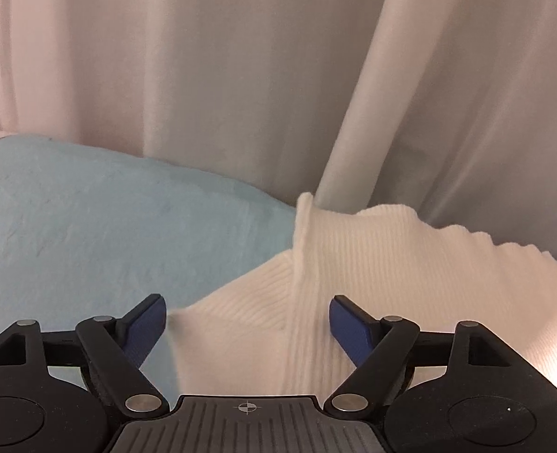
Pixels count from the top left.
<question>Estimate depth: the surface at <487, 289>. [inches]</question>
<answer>Looking through the camera, the surface at <487, 289> is about 9.0 in away.</answer>
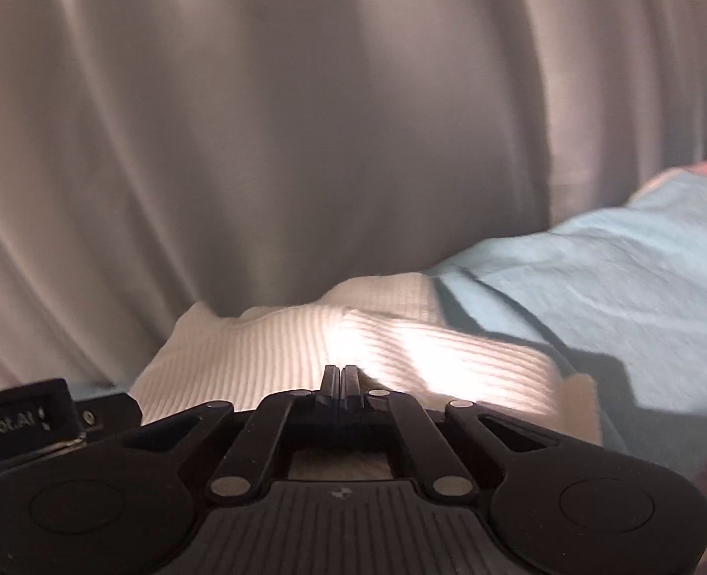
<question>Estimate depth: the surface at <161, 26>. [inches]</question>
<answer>Looking through the camera, the surface at <161, 26> is about 8.7 in away.</answer>
